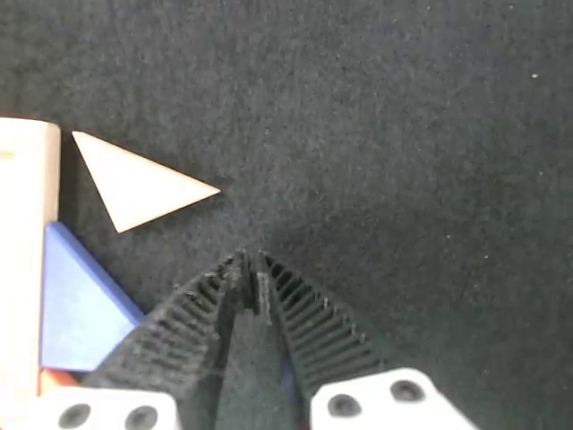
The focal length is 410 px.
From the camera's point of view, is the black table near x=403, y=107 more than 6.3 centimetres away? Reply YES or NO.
YES.

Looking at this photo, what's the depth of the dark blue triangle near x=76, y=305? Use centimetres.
13.3 centimetres.

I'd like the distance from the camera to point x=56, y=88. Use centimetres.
13.7 centimetres.

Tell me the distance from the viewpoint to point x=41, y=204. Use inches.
5.2 inches.

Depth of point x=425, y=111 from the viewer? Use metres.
0.136 metres.

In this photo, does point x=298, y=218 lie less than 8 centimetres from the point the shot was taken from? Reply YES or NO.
NO.

